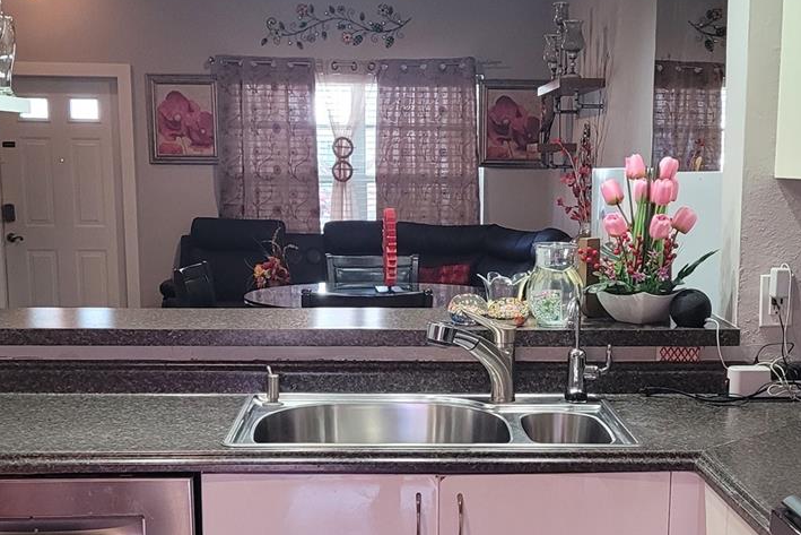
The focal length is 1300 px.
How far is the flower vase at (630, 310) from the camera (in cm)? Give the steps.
Endpoints: (595, 295), (674, 298)
Real size ≈ 19.9 cm
Size in the image = √((674 − 595)² + (298 − 295)²) = 79 px
Distance from the camera = focal length × real size ÷ size in the image = 1300 × 19.9 ÷ 79 = 327.5 cm
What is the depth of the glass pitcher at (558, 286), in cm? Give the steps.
Endpoints: (557, 241), (553, 330)
Real size ≈ 22.0 cm
Size in the image = √((557 − 553)² + (330 − 241)²) = 89 px
Distance from the camera = focal length × real size ÷ size in the image = 1300 × 22.0 ÷ 89 = 321.3 cm
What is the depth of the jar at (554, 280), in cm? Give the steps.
Endpoints: (555, 241), (555, 330)
Real size ≈ 22.1 cm
Size in the image = 330 − 241 = 89 px
Distance from the camera = focal length × real size ÷ size in the image = 1300 × 22.1 ÷ 89 = 322.8 cm
